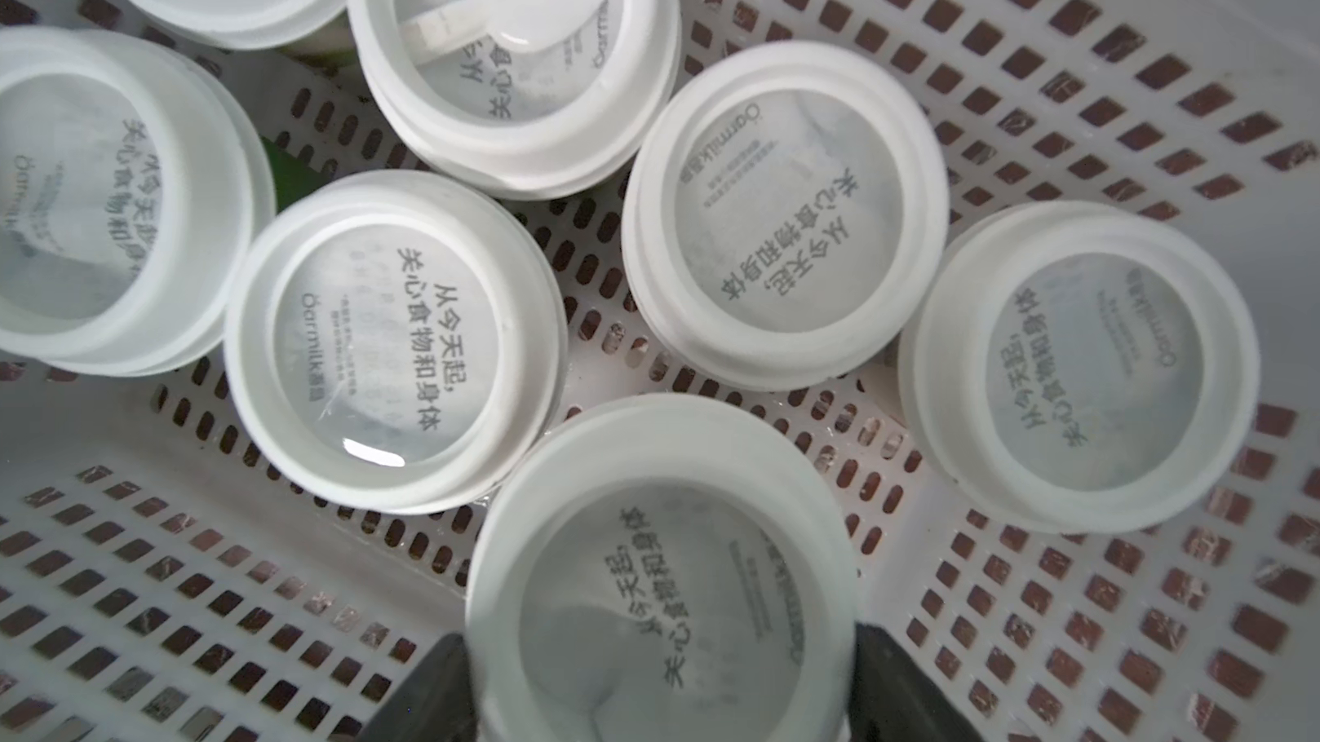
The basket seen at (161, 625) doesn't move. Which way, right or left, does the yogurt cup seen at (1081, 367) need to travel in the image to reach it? Left
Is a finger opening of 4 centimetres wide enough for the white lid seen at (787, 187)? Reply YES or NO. NO
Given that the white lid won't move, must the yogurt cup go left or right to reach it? Left
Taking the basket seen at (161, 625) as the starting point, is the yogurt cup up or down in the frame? Up
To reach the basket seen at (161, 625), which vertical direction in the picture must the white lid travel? Down
